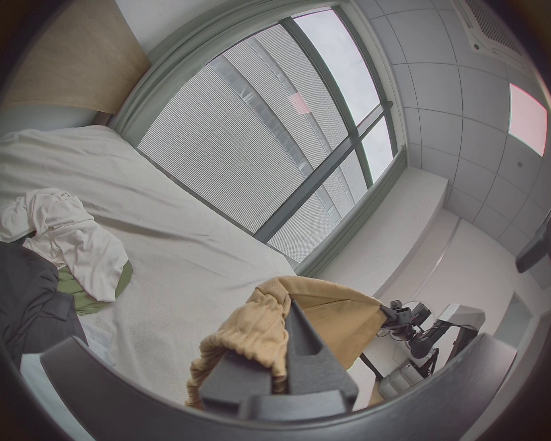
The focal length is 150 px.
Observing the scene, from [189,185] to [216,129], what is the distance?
481 millimetres

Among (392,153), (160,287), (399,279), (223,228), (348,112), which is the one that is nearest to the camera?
(160,287)

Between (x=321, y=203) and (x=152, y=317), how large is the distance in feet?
5.555

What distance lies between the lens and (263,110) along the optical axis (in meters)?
1.045

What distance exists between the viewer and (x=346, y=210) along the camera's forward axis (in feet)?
6.318

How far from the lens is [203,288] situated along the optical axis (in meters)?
0.411

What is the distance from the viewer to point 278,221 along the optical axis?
1496 mm

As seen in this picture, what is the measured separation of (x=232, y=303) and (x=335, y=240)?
5.515 feet

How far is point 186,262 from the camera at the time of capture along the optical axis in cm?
44.1

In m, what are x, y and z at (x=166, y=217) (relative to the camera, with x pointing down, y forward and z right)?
(-0.012, 0.525, -0.446)

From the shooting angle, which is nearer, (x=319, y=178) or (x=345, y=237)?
(x=319, y=178)

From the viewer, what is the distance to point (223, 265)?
0.607 metres

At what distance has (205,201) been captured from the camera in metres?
1.164

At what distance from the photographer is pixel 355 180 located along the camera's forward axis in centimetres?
179.5

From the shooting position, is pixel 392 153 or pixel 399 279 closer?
pixel 399 279

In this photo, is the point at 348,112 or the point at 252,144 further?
the point at 348,112

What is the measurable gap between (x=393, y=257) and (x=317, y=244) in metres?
1.038

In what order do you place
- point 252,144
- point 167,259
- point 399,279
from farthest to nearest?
point 399,279
point 252,144
point 167,259

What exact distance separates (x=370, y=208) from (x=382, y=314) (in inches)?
79.59

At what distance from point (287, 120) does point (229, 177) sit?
717 millimetres

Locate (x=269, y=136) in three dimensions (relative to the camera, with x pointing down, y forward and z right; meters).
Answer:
(-0.724, 1.171, -0.052)

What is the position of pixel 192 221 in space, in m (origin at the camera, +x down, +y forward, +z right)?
(0.005, 0.683, -0.416)

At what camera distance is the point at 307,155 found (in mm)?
1424
